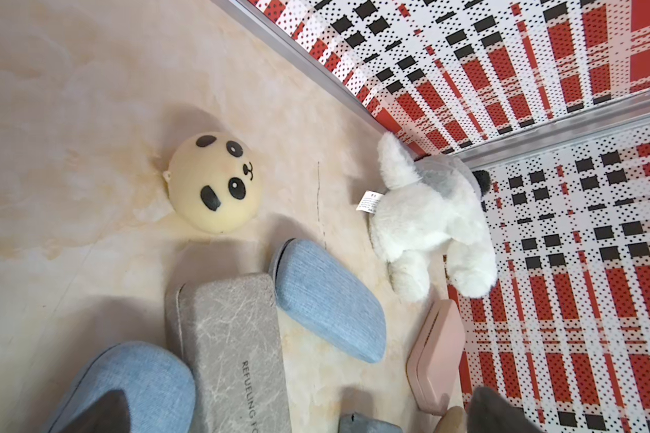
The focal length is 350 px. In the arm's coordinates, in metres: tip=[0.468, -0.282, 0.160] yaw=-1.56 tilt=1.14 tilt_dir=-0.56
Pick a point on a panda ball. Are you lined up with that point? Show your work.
Panda ball: pixel (214, 182)
Spot straight below the gripper: (89, 387)
Offset right in the image ~ 0.035 m
Offset up in the image ~ 0.111 m
Image right, in the arm's axes = (cos(yaw), sin(yaw)) = (cos(-1.56), sin(-1.56)) = (0.011, -1.000)
Image up, in the arm's axes = (-sin(yaw), cos(yaw)) = (1.000, 0.011)
Move = offset right * image right + offset up * image up = 0.035 * (0.011, -1.000) + 0.111 * (1.000, 0.011) = (0.111, -0.034) m
Target = tip + move = (0.468, -0.282) + (0.111, -0.034) = (0.579, -0.316) m
Length of the move = sqrt(0.111**2 + (-0.034)**2) = 0.116 m
Lined up (within 0.02 m)? 0.116 >= 0.02, so no
